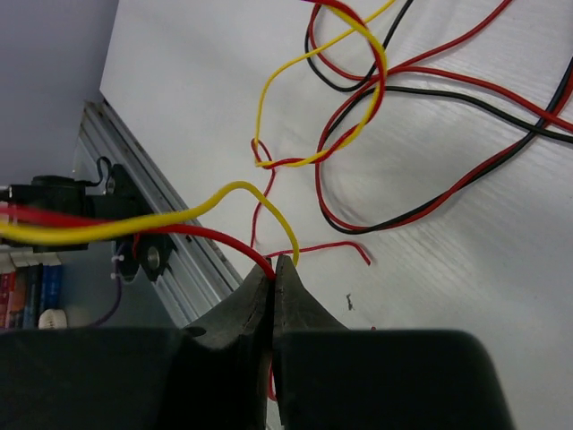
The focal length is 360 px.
Prompt: I need to know: is pixel (343, 164) over 48 cm from the camera?
Response: no

Prompt: Do you think pixel (90, 266) or pixel (154, 144) is closer to the camera?
Response: pixel (154, 144)

Prompt: In this picture, how far from the camera is pixel (406, 52)? In cm, please.
Response: 22.8 cm

